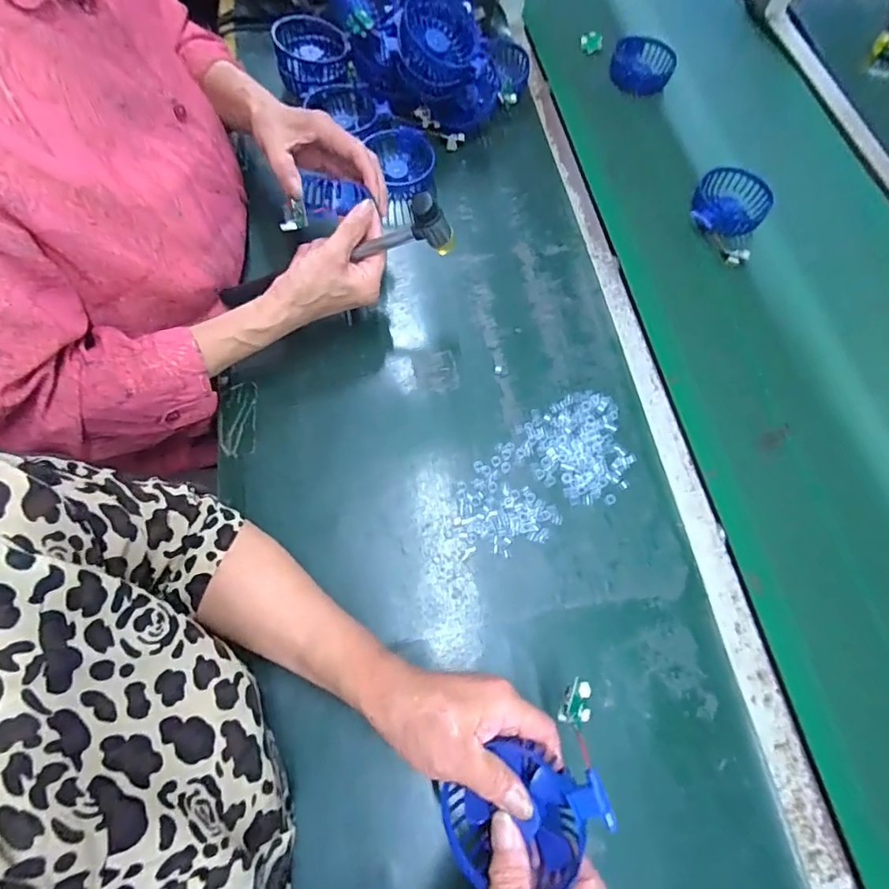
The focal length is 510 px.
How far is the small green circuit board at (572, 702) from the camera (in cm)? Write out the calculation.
Opposite edges: (585, 680), (570, 726)
Physical span ≈ 3.2 cm
Span in pixels = sqrt((585 - 570)^2 + (726 - 680)^2) = 48 px
Distance = focal length * physical span / span in pixels = 510 * 3.2 / 48 = 34.0 cm
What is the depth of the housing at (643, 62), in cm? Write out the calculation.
Opposite edges: (609, 66), (676, 66)
Physical span ≈ 9.8 cm
Span in pixels = 676 - 609 = 67 px
Distance = focal length * physical span / span in pixels = 510 * 9.8 / 67 = 74.6 cm
